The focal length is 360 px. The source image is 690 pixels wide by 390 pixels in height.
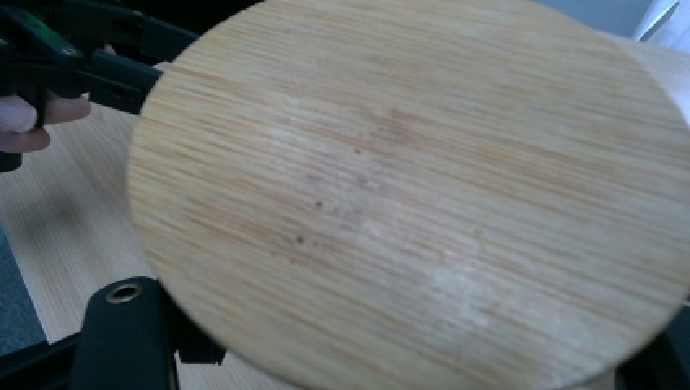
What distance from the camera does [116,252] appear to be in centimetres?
20.8

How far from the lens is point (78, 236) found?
217 millimetres

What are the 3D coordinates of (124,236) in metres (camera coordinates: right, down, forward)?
(-0.135, 0.026, 0.216)

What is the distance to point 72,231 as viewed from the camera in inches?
8.66

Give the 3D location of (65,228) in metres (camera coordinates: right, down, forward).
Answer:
(-0.176, 0.021, 0.222)

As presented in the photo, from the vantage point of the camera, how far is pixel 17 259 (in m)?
0.207

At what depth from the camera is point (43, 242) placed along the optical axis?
215 mm

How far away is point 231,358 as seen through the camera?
0.537ft

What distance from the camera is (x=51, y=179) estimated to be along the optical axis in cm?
25.5

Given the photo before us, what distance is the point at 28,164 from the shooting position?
0.876ft

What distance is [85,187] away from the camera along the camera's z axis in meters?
0.247

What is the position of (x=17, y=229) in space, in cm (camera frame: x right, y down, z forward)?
(-20.8, 2.2, 22.3)
